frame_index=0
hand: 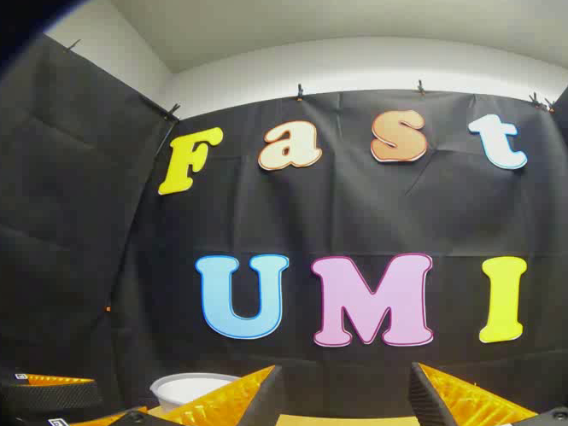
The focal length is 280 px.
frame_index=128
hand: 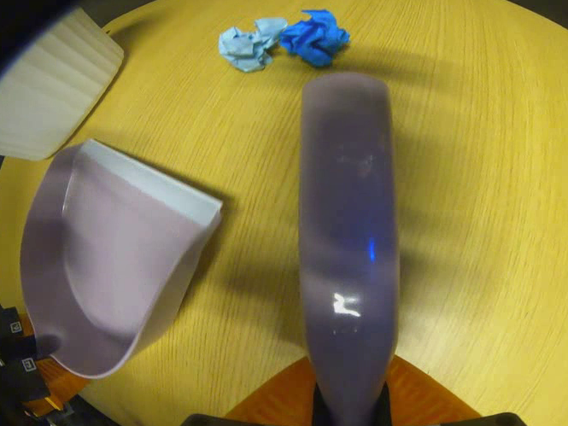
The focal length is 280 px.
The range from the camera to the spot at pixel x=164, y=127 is 19.3 centimeters.
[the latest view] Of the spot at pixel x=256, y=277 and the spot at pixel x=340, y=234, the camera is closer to the spot at pixel x=340, y=234.
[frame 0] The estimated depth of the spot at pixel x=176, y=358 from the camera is 79.6 centimeters.
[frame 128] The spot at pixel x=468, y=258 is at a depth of 12.3 centimeters.
